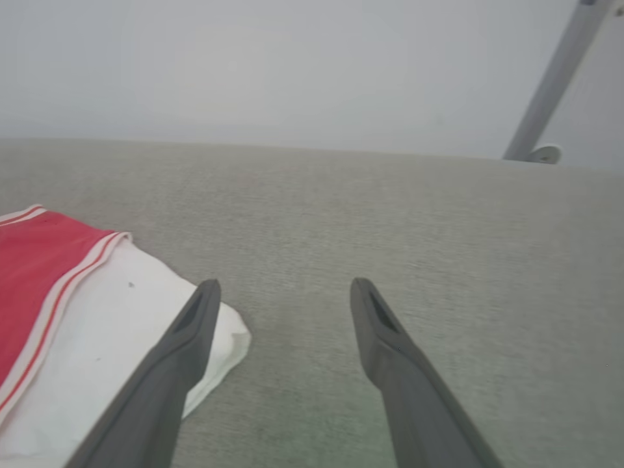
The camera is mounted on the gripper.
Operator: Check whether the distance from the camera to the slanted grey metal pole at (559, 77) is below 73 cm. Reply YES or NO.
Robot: YES
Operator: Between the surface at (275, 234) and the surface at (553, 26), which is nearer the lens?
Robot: the surface at (275, 234)
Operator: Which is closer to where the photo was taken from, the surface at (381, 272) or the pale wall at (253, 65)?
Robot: the surface at (381, 272)
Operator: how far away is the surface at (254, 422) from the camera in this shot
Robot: 15.9 cm
